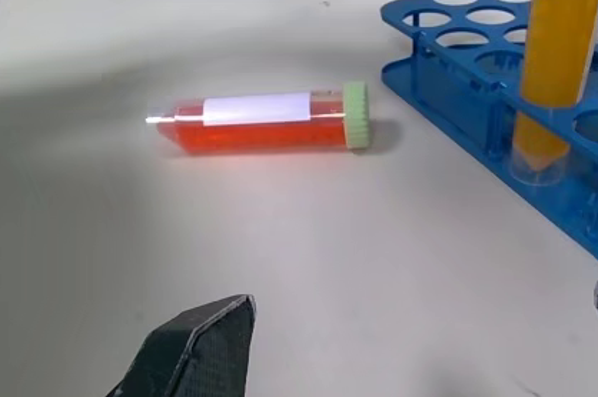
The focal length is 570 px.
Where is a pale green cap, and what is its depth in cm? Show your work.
Pixel: (355, 89)
Endpoints: (356, 82), (356, 149)
Span in pixels = 149 − 82 = 67 px
Actual span ≈ 3.6 cm
Depth = focal length × actual span ÷ span in pixels = 570 × 3.6 ÷ 67 = 30.6 cm
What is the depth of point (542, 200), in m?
0.261
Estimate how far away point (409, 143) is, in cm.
30.4
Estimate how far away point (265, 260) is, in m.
0.237
